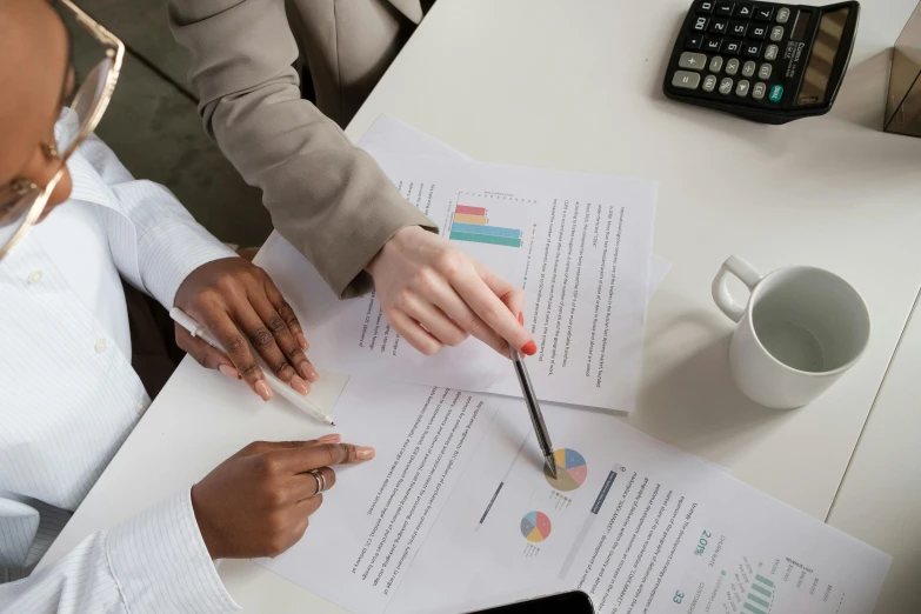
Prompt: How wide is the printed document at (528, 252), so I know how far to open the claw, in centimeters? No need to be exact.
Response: 18 cm

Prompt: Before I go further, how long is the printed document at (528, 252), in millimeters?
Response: 291 mm

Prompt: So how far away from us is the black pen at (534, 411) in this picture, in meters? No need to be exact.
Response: 0.61 m

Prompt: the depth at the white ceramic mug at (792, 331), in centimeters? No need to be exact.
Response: 62 cm

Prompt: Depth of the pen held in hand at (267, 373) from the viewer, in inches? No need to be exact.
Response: 27 in

